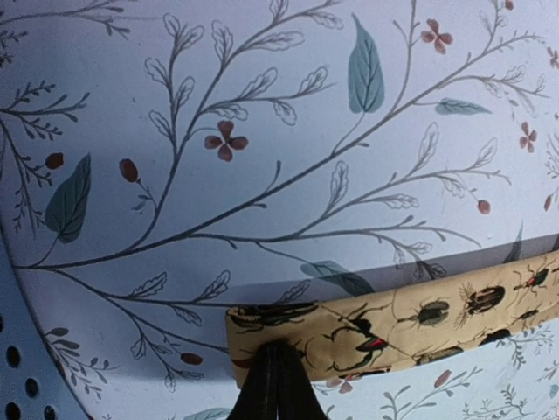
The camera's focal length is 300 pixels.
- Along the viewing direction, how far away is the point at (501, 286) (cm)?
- 9.8 cm
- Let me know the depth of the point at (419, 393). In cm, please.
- 11.3 cm
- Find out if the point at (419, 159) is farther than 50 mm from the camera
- yes
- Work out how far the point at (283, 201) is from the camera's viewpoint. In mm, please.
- 93 mm
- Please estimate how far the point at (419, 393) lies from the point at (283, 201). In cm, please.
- 11.5 cm
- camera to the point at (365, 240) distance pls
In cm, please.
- 9.8 cm
